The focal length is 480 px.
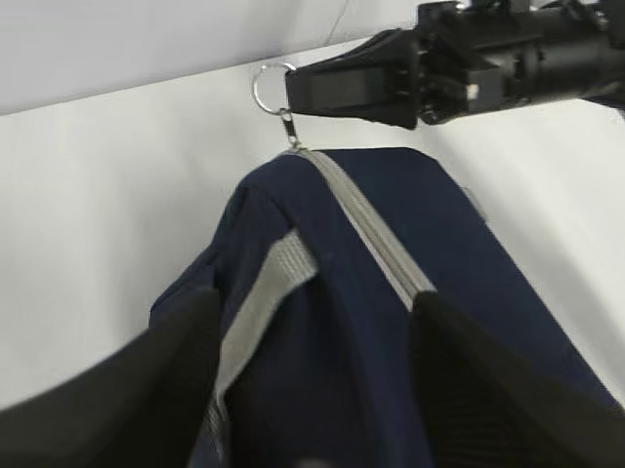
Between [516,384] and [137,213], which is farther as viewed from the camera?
[137,213]

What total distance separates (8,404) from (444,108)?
31.8 cm

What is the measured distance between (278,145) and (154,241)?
153mm

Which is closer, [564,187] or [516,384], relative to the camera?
[516,384]

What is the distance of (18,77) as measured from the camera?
1.219ft

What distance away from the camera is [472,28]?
231 mm

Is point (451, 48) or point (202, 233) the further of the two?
point (202, 233)

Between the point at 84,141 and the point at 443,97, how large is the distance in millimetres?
301

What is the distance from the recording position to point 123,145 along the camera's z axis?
16.12 inches

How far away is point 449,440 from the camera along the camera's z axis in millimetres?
92

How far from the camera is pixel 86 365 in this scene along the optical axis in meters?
0.332

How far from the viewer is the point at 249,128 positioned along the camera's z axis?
0.464m

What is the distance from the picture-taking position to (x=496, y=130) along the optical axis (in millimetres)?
584

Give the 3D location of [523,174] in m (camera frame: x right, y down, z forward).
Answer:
(0.249, -0.052, 0.568)

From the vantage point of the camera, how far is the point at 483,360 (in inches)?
3.34

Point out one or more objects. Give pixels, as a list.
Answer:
- bag [342,321]

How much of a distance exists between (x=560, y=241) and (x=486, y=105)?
38.2 centimetres

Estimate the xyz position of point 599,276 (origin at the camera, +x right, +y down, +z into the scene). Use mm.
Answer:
(319, 65, 540)
